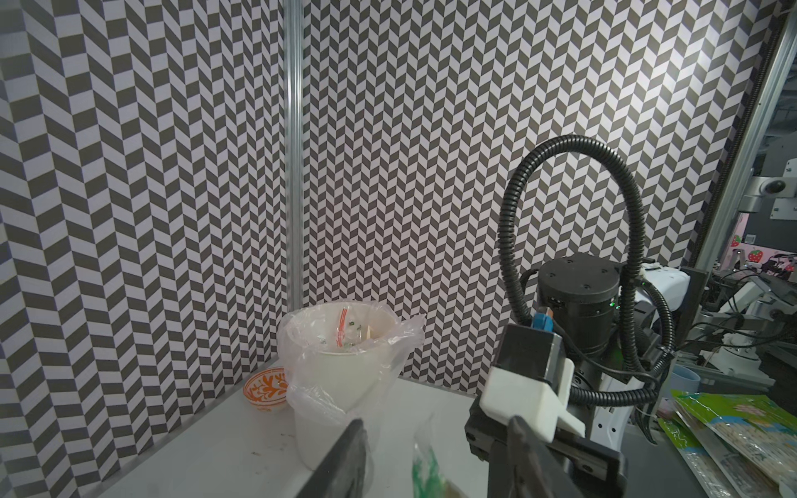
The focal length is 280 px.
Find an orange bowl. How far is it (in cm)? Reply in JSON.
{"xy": [267, 386], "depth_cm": 60.1}
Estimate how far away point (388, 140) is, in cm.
66.7
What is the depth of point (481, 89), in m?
0.611
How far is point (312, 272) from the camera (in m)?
0.783
